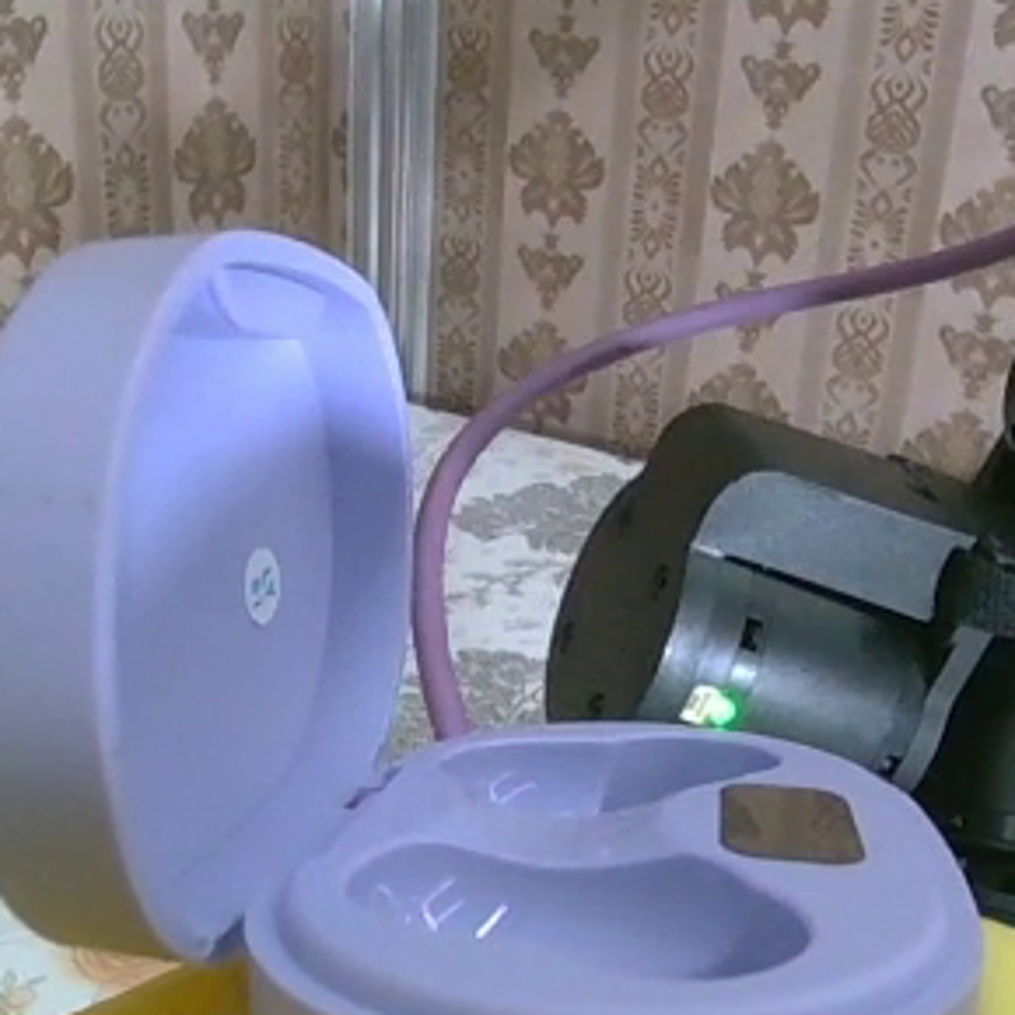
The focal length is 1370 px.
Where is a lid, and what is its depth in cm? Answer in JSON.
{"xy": [173, 593], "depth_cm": 7.9}
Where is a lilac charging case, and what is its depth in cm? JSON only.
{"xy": [589, 981], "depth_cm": 5.9}
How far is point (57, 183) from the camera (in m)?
0.69
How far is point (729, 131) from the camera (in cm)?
81.1
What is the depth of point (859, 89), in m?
0.77
